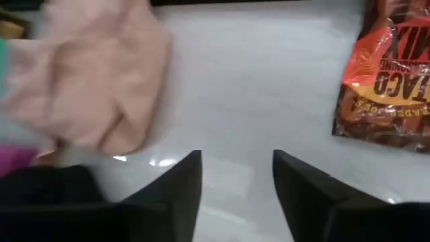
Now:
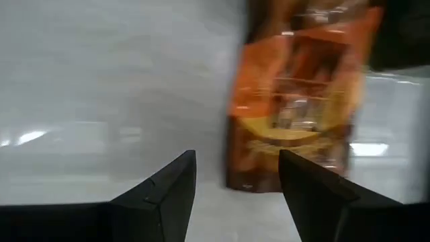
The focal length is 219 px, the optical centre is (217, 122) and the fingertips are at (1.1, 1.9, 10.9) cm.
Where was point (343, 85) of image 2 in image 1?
out of view
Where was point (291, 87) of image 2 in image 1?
[397, 65]
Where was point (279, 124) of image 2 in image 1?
[385, 92]
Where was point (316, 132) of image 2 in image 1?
[421, 102]
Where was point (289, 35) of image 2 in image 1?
[394, 28]
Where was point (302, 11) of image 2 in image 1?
[404, 11]
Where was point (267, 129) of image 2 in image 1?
[373, 94]
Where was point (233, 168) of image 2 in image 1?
[341, 119]
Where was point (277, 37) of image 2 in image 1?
[384, 31]
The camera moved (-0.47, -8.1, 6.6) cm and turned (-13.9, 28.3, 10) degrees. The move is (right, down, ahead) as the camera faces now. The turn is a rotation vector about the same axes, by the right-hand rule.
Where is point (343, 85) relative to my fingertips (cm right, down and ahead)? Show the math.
Match in image 1: out of view, so can't triangulate
Depth by eye ≈ 13.0 cm
Right of the camera = (x − centre x) × depth / focal length = (343 − 217) × 13.0 / 219 = 7.5 cm
Down from the camera = (y − centre y) × depth / focal length = (85 − 122) × 13.0 / 219 = -2.2 cm
Offset = (right, down, depth) − fingertips = (7.5, -2.2, 13.0) − (1.1, 1.9, 10.9) = (6.4, -4.1, 2.1) cm
Would closing now pinch that exact spot? no
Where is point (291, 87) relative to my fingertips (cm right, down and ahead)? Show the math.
Match in image 1: (397, 65)
Lens distortion: small
Corrected for the turn = (397, 65) rotated by (13.9, -28.3, -10) degrees = (255, 4)
Disparity in y = 4 − 87 = -83 px
Pixels from centre = 4 − 122 = -118 px
Depth = (focal length × move down − pixels from centre × move ahead) / disparity = (219 × (-8.1) − (-118) × 6.6) / (-83) = (-1773.9 − (-778.8)) / (-83) = -995.1 / (-83) = 12.0 cm
Right of the camera = (x − centre x) × depth / focal length = (291 − 217) × 12.0 / 219 = 4.1 cm
Down from the camera = (y − centre y) × depth / focal length = (87 − 122) × 12.0 / 219 = -1.9 cm
Offset = (right, down, depth) − fingertips = (4.1, -1.9, 12.0) − (1.1, 1.9, 10.9) = (3.0, -3.8, 1.1) cm
Would closing now pinch that exact spot? no
